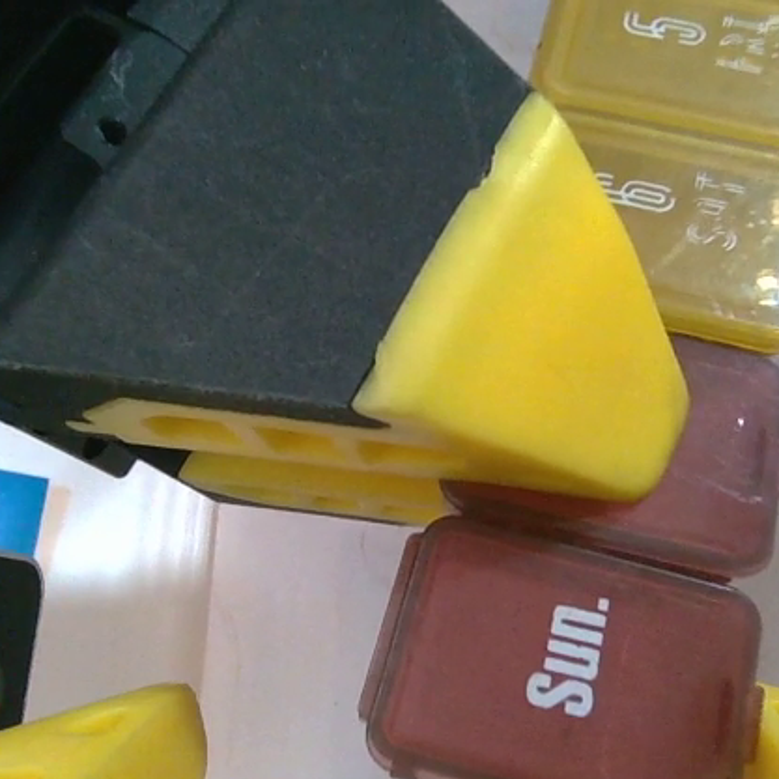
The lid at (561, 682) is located 2 cm from the end effector's fingertips.
